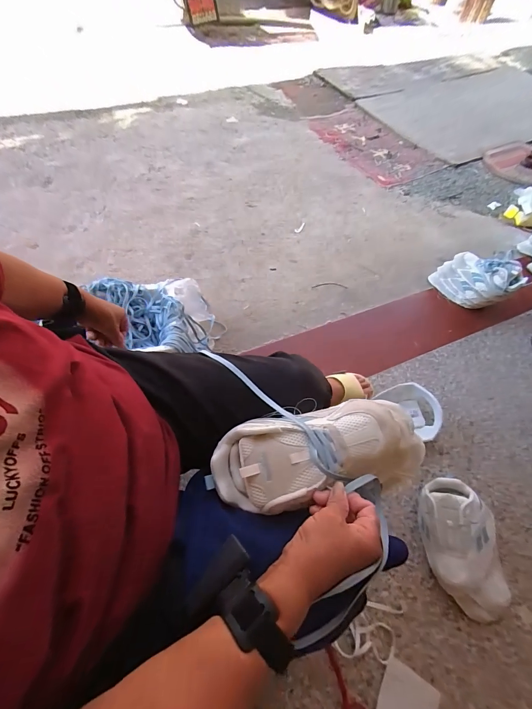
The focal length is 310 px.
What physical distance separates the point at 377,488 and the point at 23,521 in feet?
1.218

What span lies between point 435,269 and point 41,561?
4.157 feet

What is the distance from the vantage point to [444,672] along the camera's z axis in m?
0.629

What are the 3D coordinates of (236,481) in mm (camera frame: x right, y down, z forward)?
(-36, 159, 390)

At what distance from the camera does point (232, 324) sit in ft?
3.392

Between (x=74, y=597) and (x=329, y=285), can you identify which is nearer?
(x=74, y=597)

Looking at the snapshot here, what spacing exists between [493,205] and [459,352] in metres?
0.936

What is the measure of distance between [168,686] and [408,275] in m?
1.198

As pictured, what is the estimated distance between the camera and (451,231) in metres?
1.297

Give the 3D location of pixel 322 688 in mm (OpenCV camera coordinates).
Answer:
(108, 643, 601)

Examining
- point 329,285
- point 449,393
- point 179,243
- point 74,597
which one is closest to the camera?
point 74,597

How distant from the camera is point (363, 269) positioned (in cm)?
118.3

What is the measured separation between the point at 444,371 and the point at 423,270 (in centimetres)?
39.5

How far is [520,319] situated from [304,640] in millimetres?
1155

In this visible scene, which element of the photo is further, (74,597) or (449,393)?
(449,393)

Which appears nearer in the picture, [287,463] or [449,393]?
[287,463]

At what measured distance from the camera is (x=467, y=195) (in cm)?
148.7

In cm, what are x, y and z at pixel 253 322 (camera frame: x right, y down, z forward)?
(-4.1, -10.7, 103.9)

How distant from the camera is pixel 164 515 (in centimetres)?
33.2

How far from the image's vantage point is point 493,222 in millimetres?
1388

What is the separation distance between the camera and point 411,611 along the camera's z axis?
0.670m

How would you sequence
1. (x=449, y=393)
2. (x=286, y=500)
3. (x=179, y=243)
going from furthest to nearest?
(x=179, y=243), (x=449, y=393), (x=286, y=500)

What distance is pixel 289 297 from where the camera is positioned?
1.103m
